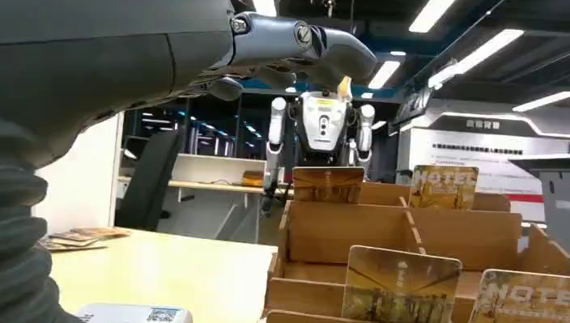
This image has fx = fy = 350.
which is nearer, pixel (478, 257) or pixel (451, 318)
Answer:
pixel (451, 318)
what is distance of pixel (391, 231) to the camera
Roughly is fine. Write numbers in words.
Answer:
eleven inches
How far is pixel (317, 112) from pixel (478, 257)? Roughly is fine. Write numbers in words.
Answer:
seventy-six inches
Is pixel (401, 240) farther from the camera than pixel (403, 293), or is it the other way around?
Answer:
pixel (401, 240)
